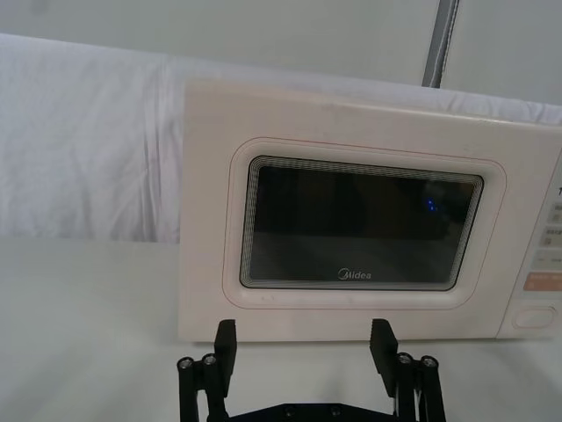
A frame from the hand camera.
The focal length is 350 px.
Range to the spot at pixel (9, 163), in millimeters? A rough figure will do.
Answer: 585 millimetres.
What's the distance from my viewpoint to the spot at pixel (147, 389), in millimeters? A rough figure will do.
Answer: 302 millimetres.
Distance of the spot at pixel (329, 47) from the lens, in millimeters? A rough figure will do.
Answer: 805 millimetres.
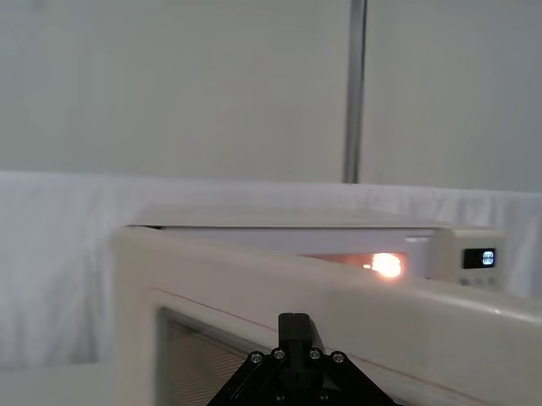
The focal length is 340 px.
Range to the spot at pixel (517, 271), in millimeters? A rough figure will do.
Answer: 897 millimetres.
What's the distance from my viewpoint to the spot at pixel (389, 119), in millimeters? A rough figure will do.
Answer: 974 millimetres.
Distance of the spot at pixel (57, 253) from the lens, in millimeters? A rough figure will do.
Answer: 583 millimetres.
